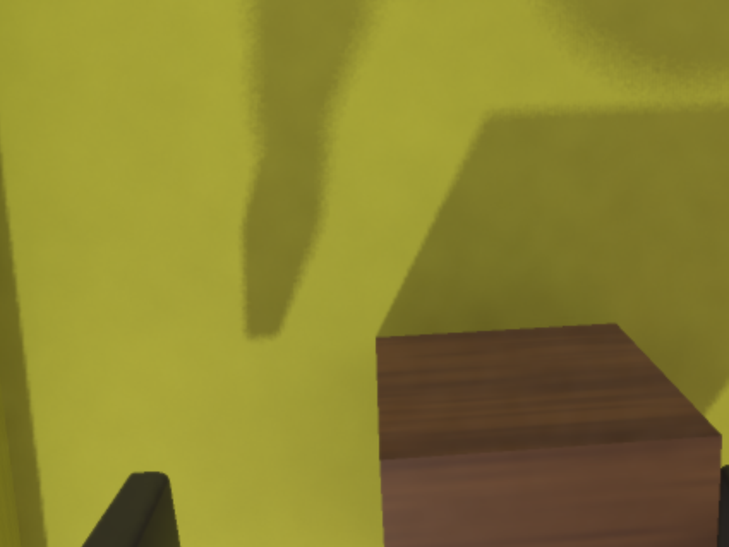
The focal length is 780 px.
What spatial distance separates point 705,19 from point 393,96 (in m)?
0.057

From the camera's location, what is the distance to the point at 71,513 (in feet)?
0.518

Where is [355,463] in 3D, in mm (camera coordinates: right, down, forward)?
(-1, 37, 155)

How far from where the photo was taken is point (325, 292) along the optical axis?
0.146 m

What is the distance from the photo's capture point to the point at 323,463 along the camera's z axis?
155 mm

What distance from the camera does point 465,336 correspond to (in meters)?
0.145

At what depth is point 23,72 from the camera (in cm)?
13.6

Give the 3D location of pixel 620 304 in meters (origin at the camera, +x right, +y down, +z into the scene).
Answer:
(0.049, 0.006, 0.146)

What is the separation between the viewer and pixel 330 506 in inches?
6.20

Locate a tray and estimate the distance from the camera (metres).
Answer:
(429, 151), 0.139 metres

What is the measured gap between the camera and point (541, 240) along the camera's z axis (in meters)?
0.143

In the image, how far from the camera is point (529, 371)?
0.128m

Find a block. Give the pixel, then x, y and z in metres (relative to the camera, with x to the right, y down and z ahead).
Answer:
(542, 487), at (0.024, 0.029, 0.105)
